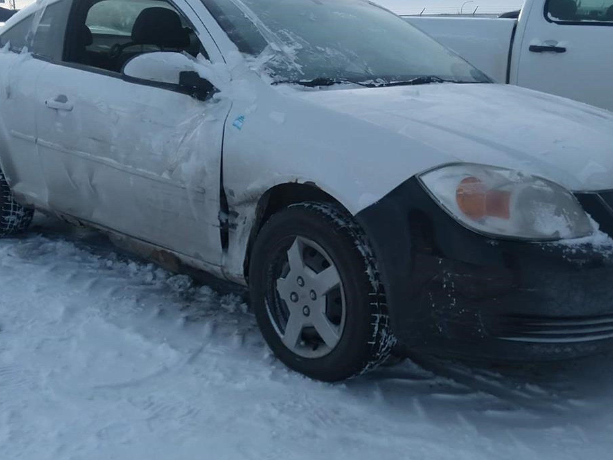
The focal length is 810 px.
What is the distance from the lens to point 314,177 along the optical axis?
9.92ft

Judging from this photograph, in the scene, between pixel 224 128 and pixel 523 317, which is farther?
pixel 224 128

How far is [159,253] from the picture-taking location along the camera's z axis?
393cm

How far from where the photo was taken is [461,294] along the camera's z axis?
8.85 feet

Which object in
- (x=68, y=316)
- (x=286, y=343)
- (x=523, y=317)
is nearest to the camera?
(x=523, y=317)

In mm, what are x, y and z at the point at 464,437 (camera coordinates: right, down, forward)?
(547, 718, 2782)

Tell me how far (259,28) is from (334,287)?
133 cm

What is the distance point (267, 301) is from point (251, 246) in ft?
0.77

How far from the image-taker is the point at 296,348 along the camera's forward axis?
126 inches

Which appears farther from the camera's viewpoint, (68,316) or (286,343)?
(68,316)

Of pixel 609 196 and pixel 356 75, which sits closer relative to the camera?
pixel 609 196

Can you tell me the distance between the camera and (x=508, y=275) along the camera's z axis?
2.64 meters

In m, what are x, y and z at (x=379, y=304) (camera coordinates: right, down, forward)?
(0.26, 0.27, 2.91)

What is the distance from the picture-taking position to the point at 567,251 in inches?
104

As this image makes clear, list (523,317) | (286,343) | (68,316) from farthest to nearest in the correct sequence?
(68,316)
(286,343)
(523,317)

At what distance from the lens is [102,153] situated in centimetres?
397

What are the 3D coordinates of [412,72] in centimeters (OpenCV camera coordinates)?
(51, -75, 385)

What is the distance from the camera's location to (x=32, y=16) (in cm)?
481

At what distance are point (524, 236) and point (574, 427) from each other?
2.45 ft

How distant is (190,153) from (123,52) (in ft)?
3.28

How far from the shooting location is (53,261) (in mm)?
4684

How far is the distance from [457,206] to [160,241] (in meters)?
1.61

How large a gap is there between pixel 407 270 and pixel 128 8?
2.31 meters
